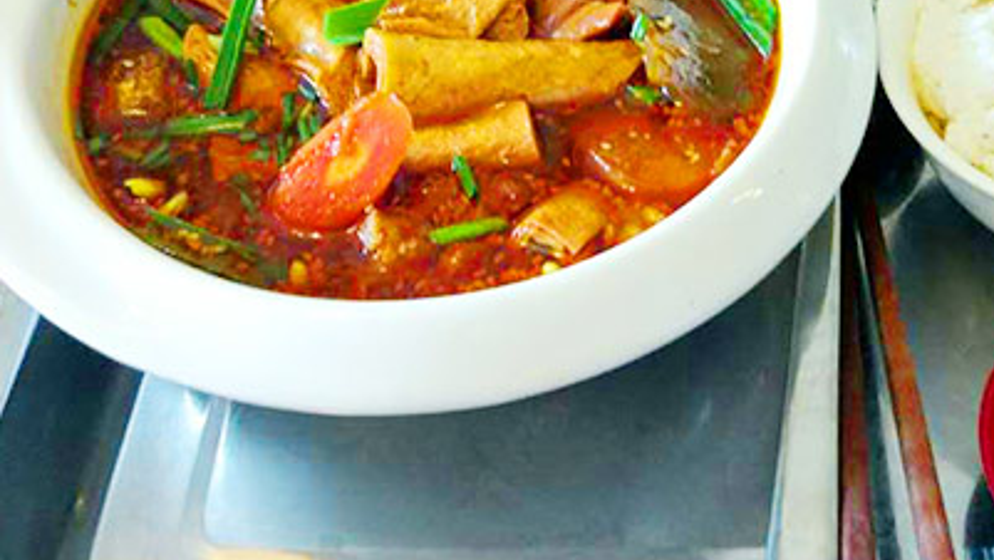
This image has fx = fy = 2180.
Estimate the distance between the camera and the dried tofu stick at (x=497, y=70). No need to be exact. Tell me briefly.
Looks like 575 millimeters.
Check: the green onion segment at (x=234, y=35) nearer than 1400 millimeters to camera? Yes or no?
yes
dist the green onion segment at (x=234, y=35) to the dried tofu stick at (x=497, y=70)? No need to be exact. Answer in a sentence.
I'd say 73 millimeters.
